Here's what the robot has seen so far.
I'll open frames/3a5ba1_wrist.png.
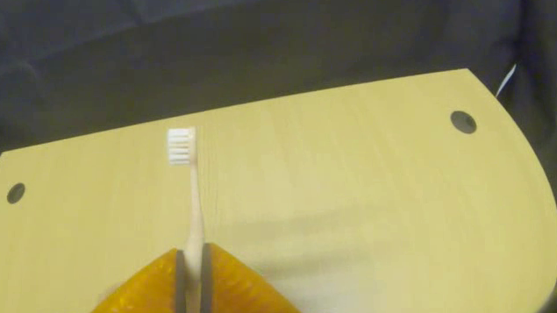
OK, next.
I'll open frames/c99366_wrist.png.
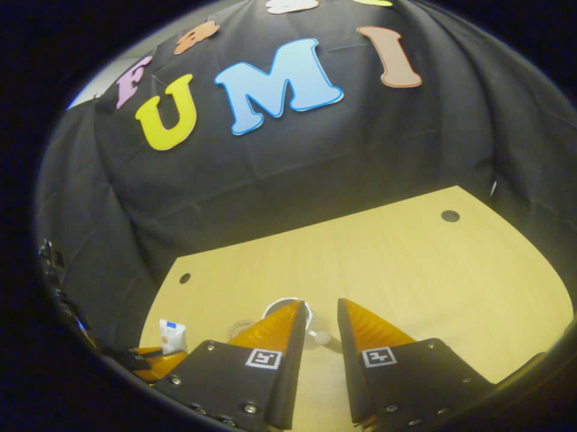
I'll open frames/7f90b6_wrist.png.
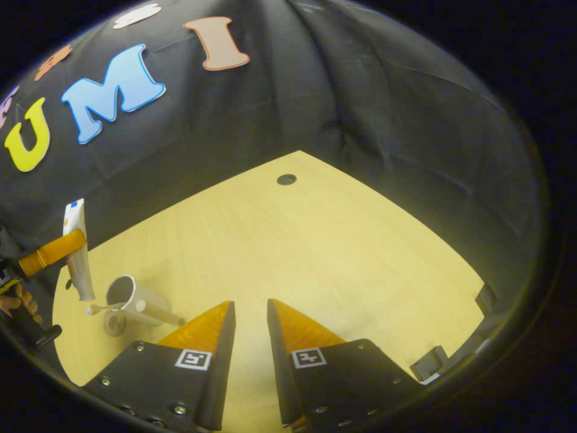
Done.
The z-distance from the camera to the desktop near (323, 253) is 341 mm.
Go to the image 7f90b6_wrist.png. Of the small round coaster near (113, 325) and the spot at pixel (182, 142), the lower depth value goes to the small round coaster near (113, 325).
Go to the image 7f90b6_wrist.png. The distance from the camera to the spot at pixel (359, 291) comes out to 272 mm.
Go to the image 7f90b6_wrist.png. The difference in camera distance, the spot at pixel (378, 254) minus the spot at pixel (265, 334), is 89 mm.
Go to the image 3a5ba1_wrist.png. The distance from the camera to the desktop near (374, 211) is 361 mm.
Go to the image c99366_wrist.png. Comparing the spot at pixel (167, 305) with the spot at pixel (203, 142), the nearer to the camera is the spot at pixel (167, 305).
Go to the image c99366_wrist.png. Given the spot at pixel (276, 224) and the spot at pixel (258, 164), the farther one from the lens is the spot at pixel (276, 224).
